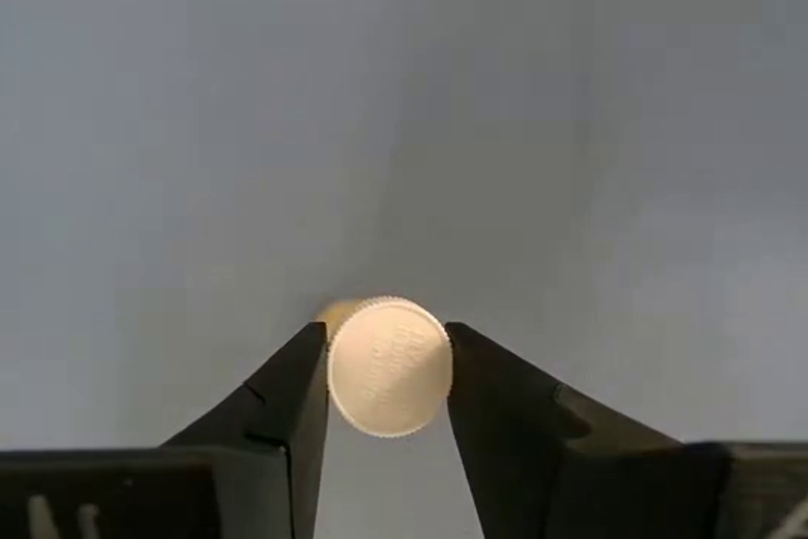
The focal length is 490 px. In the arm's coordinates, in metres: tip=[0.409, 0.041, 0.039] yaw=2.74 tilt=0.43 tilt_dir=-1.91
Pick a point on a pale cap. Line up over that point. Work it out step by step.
Pale cap: at (389, 367)
Where the gripper would land: (397, 349)
Error right in the picture ≈ -0.003 m
Error up in the picture ≈ -0.001 m
Picture right, in the arm's axes = (cos(yaw), sin(yaw)) = (cos(2.74), sin(2.74)) = (-0.920, 0.391)
Picture up, in the arm's axes = (-sin(yaw), cos(yaw)) = (-0.391, -0.920)
Move = error right · picture right + error up · picture up = -0.003 · (-0.920, 0.391) + (-0.001) · (-0.391, -0.920) = (0.003, 0.000) m
Goal = tip + move = (0.409, 0.041) + (0.003, 0.000) = (0.412, 0.041) m
Distance to move = √(0.003² + 0.000²) = 0.003 m
Lined up already (within 0.02 m)? 0.003 < 0.02, so yes
